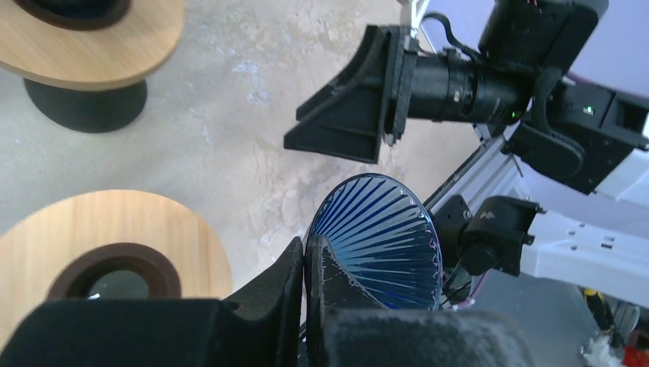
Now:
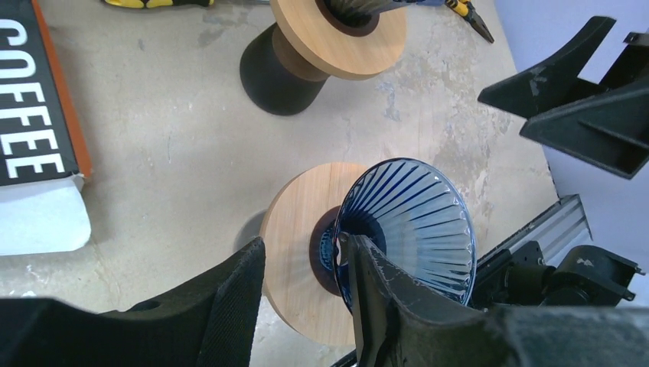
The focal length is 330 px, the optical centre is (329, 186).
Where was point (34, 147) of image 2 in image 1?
out of view
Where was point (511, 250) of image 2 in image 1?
[433, 211]
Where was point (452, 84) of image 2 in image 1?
[334, 45]
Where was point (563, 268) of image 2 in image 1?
[472, 225]
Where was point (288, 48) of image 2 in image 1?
hidden
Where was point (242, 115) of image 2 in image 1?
[48, 145]
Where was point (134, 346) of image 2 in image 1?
on the gripper
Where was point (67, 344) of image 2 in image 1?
on the gripper
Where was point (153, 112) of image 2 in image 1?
out of view
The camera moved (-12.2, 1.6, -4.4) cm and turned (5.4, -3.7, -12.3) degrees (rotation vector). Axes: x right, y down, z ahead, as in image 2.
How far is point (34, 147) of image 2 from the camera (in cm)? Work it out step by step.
Match in image 1: out of view, so can't triangulate
Depth ≈ 21.5 cm
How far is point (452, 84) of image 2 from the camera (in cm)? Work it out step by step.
Match in image 1: (334, 45)
Lens distortion: small
Corrected for the turn = (334, 45) rotated by (-5.4, 3.7, 12.3) degrees = (381, 86)
Disparity in x = 381 - 452 = -71 px
Pixels from centre = 381 - 329 = 52 px
Depth = (focal length * move right - pixels from centre * move ahead) / disparity = (330 * (-12.2) - 52 * (-4.4)) / (-71) = (-4026 - (-228.8)) / (-71) = -3797.2 / (-71) = 53.5 cm
